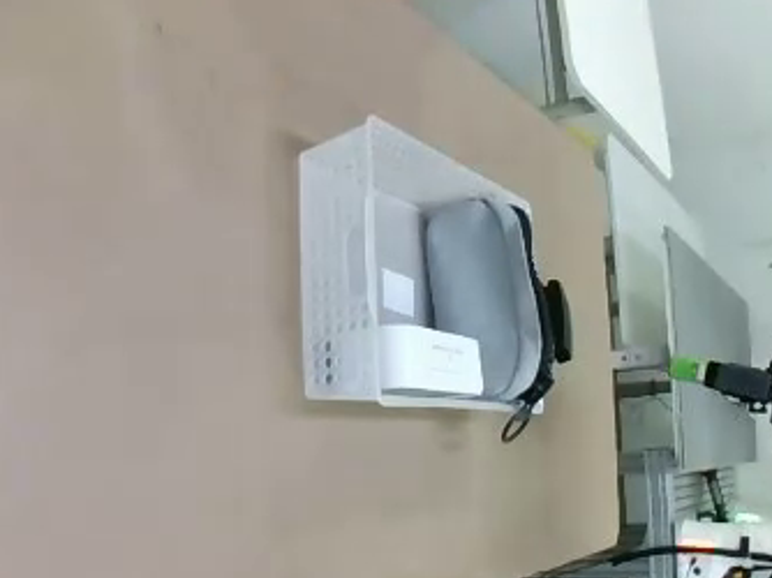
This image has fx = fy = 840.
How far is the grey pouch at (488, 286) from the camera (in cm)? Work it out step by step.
Physical size ≈ 20.0 cm
Edges: (450, 203), (539, 399)
Apparent size = √((539 − 450)² + (399 − 203)²) = 215 px
Depth = focal length × physical size / apparent size = 840 × 20.0 / 215 = 78.1 cm
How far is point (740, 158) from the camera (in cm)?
346.5
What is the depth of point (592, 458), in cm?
111.9
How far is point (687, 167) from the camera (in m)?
3.625
